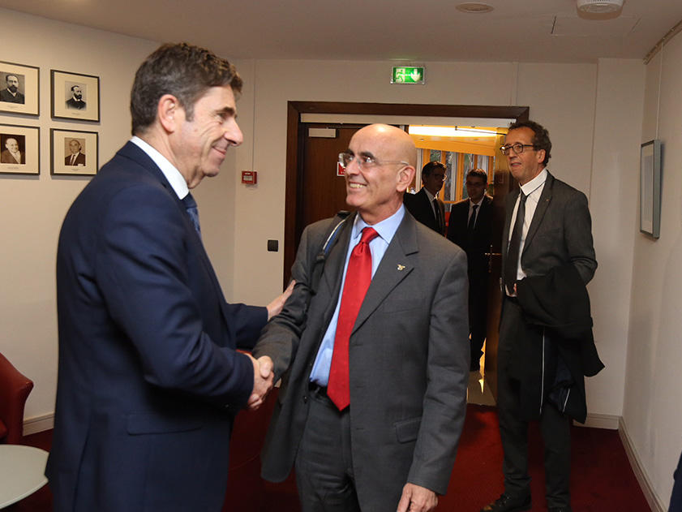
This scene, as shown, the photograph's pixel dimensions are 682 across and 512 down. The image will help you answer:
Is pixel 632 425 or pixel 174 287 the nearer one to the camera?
pixel 174 287

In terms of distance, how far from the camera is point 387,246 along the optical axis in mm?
2061

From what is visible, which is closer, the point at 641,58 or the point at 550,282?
the point at 550,282

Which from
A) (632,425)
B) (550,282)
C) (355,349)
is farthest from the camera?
(632,425)

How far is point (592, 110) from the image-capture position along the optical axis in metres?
5.10

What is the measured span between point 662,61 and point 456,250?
3008 millimetres

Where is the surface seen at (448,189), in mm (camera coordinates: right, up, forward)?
(2913, 1810, 17572)

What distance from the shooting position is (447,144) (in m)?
14.9

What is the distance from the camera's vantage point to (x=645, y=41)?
167 inches

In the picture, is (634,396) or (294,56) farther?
(294,56)

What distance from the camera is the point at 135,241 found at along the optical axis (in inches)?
54.7

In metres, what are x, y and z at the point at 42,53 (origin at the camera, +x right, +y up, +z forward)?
(-2.03, 1.38, 4.37)

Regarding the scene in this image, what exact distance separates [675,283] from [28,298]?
13.3 ft

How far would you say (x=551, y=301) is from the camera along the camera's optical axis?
3.22 metres

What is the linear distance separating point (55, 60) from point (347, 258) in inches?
132

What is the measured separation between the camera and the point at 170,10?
4012 millimetres

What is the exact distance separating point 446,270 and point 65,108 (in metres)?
3.57

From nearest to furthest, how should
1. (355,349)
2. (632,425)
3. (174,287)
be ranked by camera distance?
(174,287)
(355,349)
(632,425)

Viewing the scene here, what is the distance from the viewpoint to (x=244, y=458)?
331 centimetres

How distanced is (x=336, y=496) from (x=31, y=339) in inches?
128

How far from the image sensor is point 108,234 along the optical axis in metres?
1.40

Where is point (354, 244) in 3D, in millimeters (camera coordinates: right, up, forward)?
(45, 37, 2115)

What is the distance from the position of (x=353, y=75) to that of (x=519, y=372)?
3.06 meters
